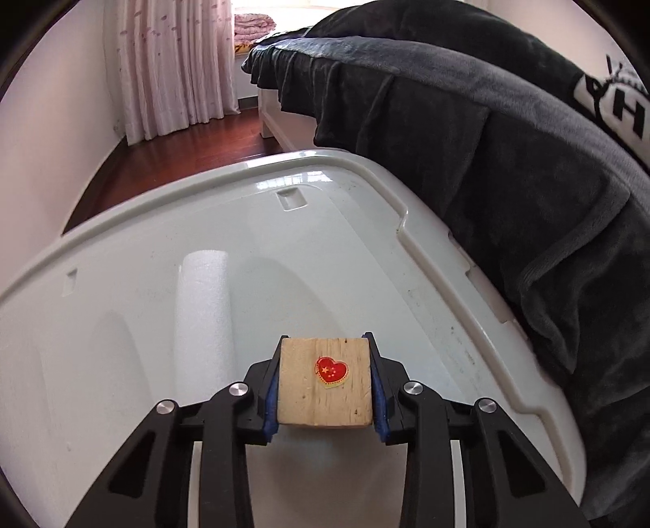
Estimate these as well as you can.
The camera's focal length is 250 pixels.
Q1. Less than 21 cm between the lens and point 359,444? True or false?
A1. True

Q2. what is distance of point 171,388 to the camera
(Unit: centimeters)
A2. 10.9 cm

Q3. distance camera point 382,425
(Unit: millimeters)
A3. 69 mm

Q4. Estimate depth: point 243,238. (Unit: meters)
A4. 0.175 m

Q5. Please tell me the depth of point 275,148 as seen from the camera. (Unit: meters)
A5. 1.041 m

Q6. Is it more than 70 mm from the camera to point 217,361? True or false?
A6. True

